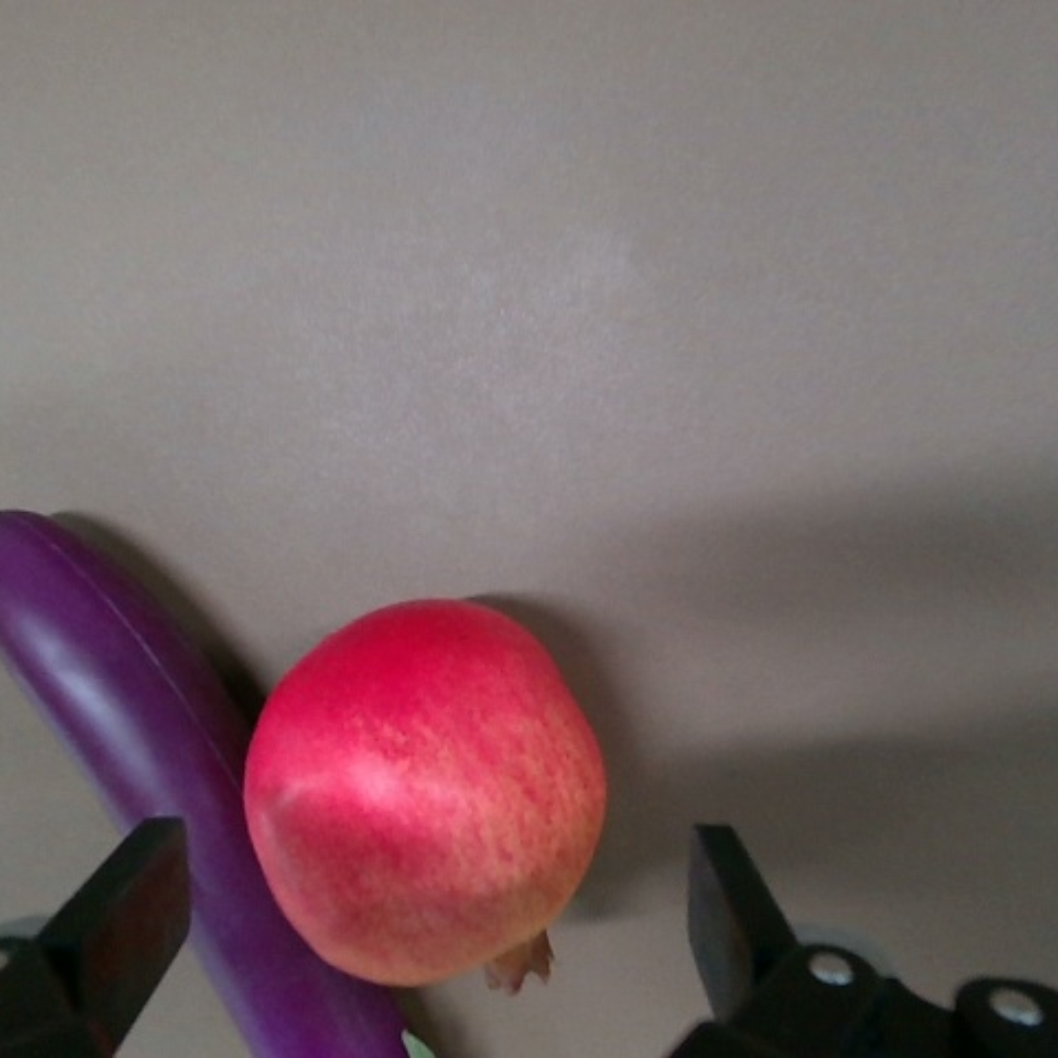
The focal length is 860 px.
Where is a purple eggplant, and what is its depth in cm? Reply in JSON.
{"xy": [126, 688], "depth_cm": 21.0}
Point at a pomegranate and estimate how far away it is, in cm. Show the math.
Location: (424, 765)
Edges: (411, 983), (438, 601)
Span in pixels = √((438 − 411)² + (983 − 601)²) = 383 px
True span ≈ 7.6 cm
Depth = focal length × true span ÷ span in pixels = 860 × 7.6 ÷ 383 = 17.1 cm
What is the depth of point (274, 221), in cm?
22.7
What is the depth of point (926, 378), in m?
0.191
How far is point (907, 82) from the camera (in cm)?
18.6
